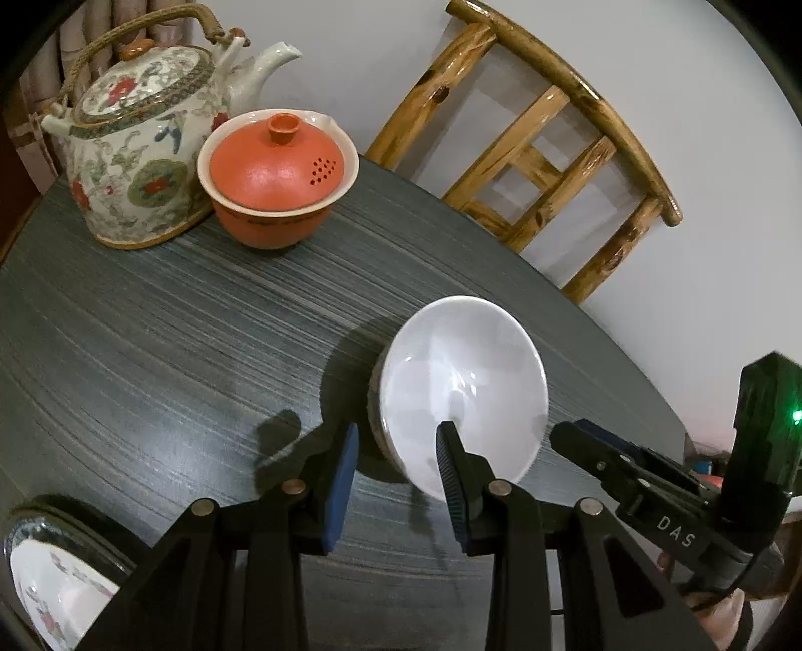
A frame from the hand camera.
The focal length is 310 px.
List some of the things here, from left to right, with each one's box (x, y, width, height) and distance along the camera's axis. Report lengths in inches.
1. orange lidded teapot: [198, 109, 161, 140], 4.9 in
2. white bowl: [369, 296, 179, 205], 8.1 in

